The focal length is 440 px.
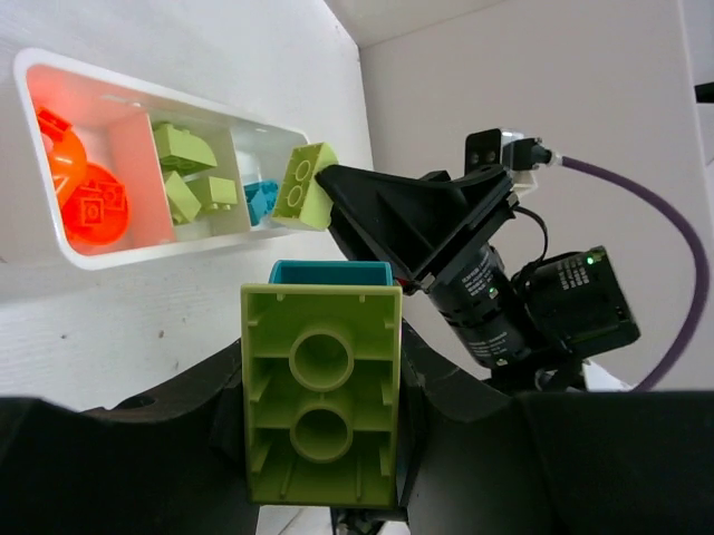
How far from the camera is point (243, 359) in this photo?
0.299ft

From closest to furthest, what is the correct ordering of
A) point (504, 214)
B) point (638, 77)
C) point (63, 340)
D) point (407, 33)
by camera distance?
point (63, 340)
point (504, 214)
point (638, 77)
point (407, 33)

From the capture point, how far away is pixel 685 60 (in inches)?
27.57

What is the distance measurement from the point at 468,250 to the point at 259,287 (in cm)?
20.5

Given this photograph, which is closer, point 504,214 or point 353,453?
point 353,453

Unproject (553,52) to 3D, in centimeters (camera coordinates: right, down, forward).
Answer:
(34.7, -39.5, 77.1)

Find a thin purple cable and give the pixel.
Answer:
[591, 166]

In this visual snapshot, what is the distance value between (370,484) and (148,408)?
2.05 inches

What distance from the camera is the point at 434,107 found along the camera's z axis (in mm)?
851

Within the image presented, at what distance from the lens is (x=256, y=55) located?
0.479 m

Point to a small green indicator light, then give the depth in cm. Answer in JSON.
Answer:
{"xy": [589, 260], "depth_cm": 28.9}

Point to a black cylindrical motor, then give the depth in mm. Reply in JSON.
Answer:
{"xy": [491, 319], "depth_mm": 313}

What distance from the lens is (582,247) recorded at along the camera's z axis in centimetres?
75.8

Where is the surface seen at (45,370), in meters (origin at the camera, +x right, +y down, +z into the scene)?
(-0.169, 0.052, 0.232)

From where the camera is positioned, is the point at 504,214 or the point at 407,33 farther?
the point at 407,33

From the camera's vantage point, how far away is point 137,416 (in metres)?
0.062

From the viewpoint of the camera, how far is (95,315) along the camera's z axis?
26.3 centimetres

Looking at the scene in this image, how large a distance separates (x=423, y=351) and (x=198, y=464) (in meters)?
0.058

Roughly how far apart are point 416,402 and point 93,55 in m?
0.324

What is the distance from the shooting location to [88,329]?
25.8cm
